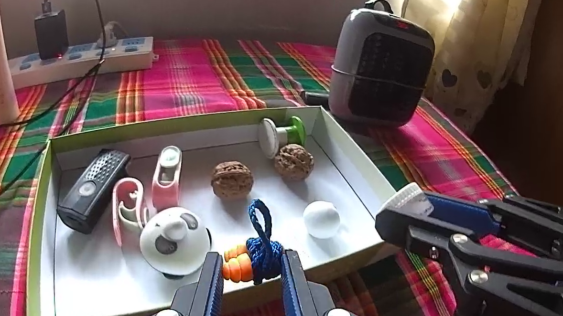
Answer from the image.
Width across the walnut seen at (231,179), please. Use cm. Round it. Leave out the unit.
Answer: 3
